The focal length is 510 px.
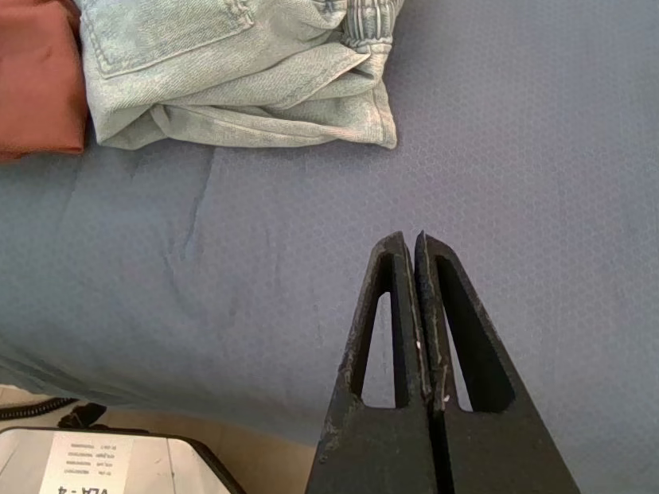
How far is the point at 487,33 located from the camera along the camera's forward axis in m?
0.563

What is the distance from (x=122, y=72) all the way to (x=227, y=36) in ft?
0.335

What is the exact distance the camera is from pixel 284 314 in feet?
1.554

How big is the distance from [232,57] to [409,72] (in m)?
0.204

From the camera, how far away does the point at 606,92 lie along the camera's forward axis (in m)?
0.531

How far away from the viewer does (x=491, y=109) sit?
528 mm

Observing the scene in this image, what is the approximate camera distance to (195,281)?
488 mm

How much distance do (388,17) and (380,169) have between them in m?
0.139

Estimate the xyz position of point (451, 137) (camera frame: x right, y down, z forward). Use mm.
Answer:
(127, -114, 519)

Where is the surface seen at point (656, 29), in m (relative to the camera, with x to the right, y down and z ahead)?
(0.380, -0.254, 0.561)

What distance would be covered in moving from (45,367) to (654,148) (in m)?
0.672

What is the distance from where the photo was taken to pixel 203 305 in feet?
1.589

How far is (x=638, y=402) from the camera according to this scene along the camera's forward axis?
1.426 ft

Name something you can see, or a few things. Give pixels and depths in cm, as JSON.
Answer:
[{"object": "bed", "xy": [571, 167], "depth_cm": 50.1}]

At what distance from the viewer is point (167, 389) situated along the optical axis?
1.706 ft
